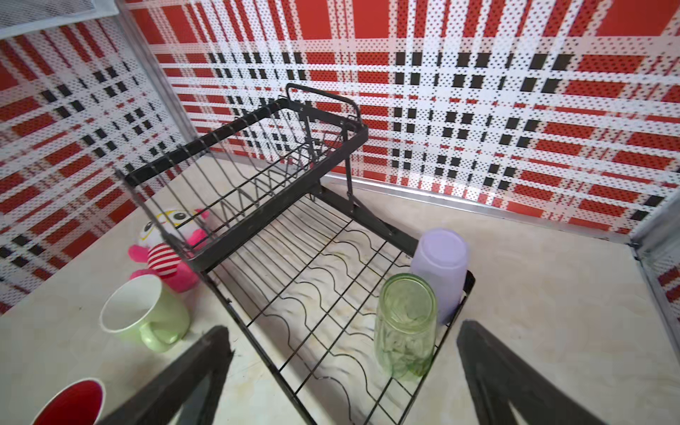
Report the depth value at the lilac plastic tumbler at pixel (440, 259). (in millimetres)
About 297 mm from the camera.

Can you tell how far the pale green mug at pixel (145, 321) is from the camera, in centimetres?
It's 33.6 cm away.

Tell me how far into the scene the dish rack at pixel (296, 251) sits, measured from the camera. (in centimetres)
Roughly 49.5 cm from the viewpoint.

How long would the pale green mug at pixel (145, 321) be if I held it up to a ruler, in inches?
About 4.6 in, I think.

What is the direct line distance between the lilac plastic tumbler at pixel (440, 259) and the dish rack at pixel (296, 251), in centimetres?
I get 29.6 cm.

